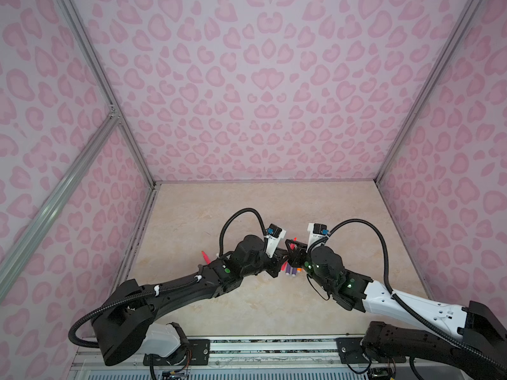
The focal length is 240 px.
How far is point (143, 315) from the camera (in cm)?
41.9
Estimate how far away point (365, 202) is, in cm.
114.3
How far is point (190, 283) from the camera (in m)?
0.52
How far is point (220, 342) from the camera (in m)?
0.78
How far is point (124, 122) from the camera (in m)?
0.98
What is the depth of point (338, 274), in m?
0.58
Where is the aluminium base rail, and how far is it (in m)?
(220, 352), 0.760 m
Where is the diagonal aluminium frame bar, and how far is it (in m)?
(108, 126), 0.871 m
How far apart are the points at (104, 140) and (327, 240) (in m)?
0.82
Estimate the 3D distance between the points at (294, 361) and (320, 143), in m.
0.87
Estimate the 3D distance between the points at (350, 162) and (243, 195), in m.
0.56
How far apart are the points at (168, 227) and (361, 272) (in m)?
0.82
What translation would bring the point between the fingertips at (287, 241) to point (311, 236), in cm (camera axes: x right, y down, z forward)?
5.6, -2.9, -8.9
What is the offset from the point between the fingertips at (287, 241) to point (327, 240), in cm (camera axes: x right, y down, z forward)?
9.7, -2.0, -10.9
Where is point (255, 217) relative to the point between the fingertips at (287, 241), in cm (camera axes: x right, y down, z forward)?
-10.9, -8.9, -13.7
